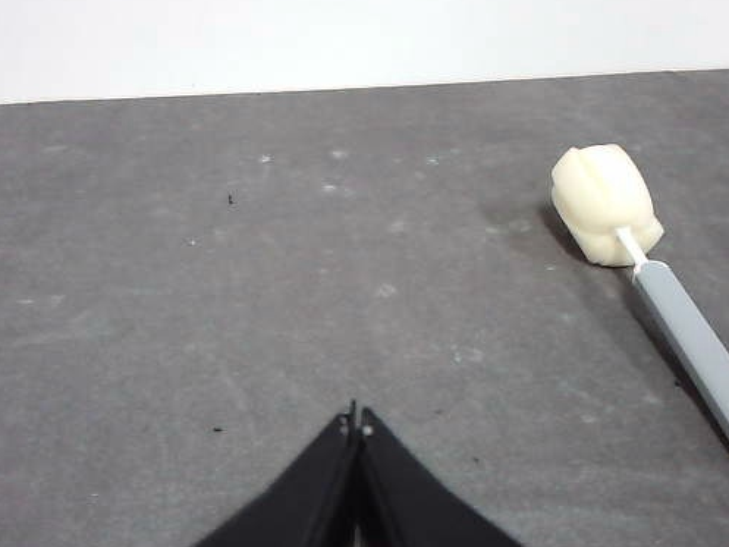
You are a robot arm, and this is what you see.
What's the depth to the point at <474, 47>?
75.6 centimeters
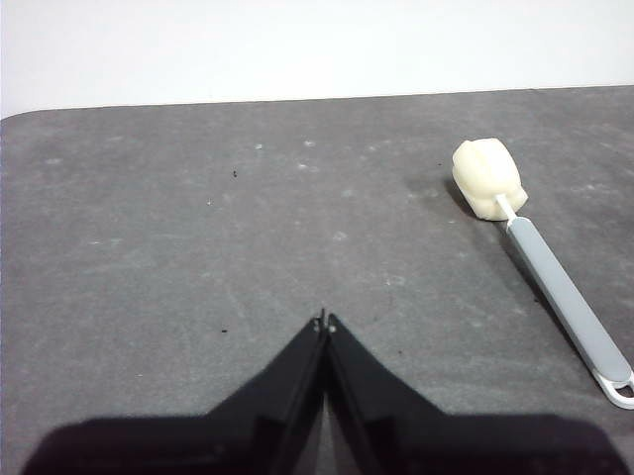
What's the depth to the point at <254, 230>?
40.7 centimeters
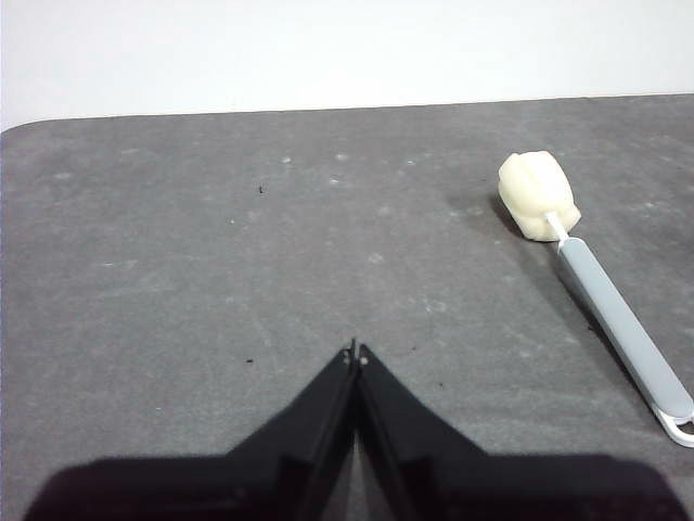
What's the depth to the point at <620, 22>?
73.1 centimeters
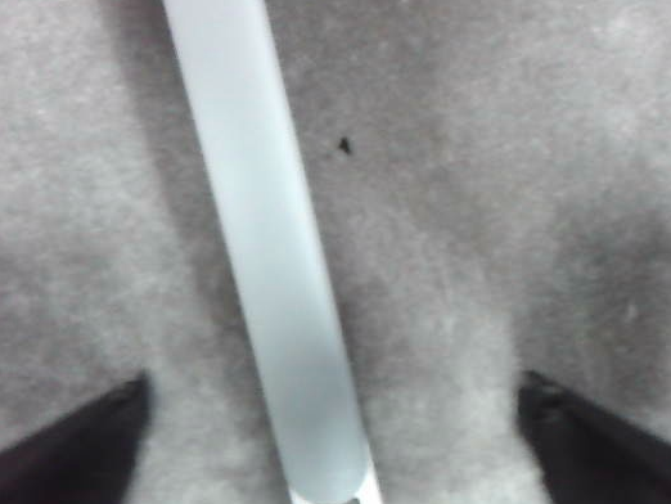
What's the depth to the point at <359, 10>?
14.0 centimeters
